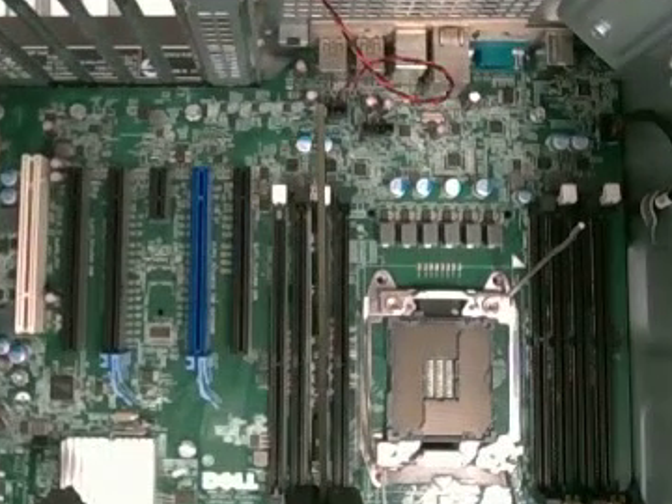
How much distance separates the camera from the spot at x=308, y=25? 33.7 cm
What's the straight distance from the spot at x=308, y=25 over to the spot at x=575, y=42? 12.9 cm
camera to the spot at x=575, y=42 distance pls 36.1 cm
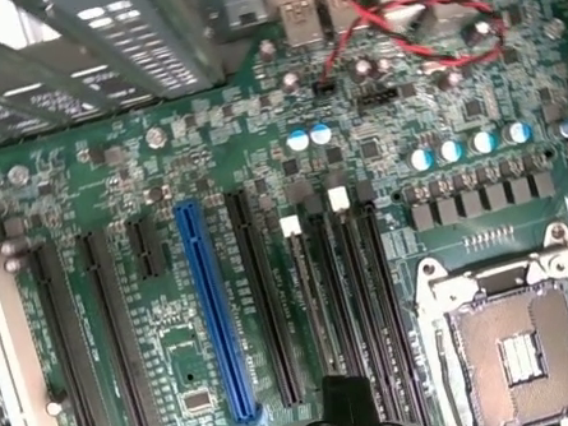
How much distance separates the camera from the spot at x=135, y=83? 17.5 cm
What's the straight distance from the spot at x=135, y=83 over to the spot at x=410, y=293? 13.4 cm
camera to the spot at x=32, y=319 distance pls 21.2 cm
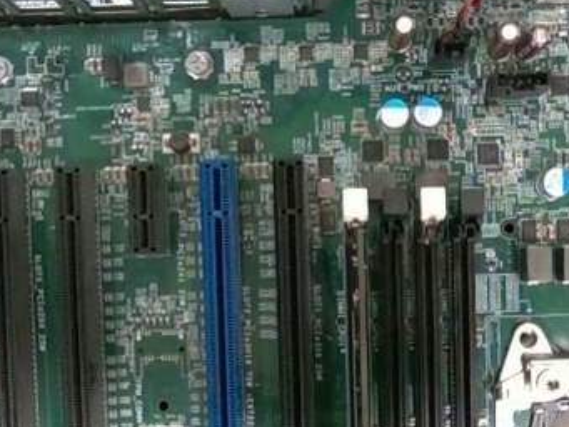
How much distance separates the camera from the spot at x=449, y=117? 19.2 cm
What's the straight distance from the spot at x=519, y=304 over to the spot at x=10, y=105? 16.0 cm
camera to the spot at x=10, y=105 distance pls 20.2 cm
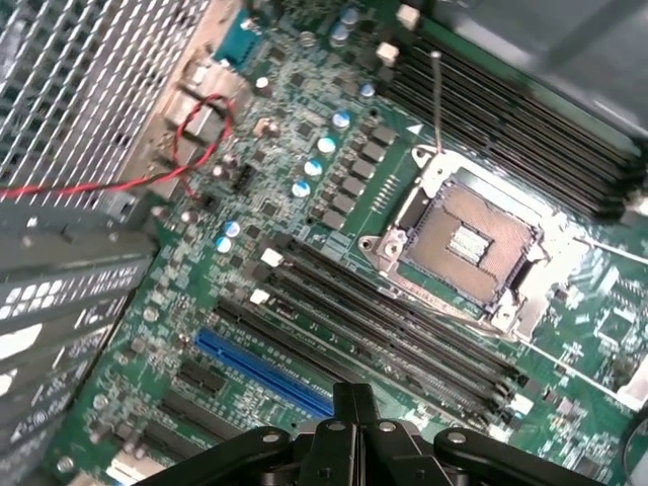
How much distance separates the camera from the spot at x=479, y=47? 20.9 cm
What's the straight distance from the spot at x=253, y=438 over to the spot at x=101, y=244? 12.4 cm
camera to the spot at x=281, y=335 distance pls 21.0 cm
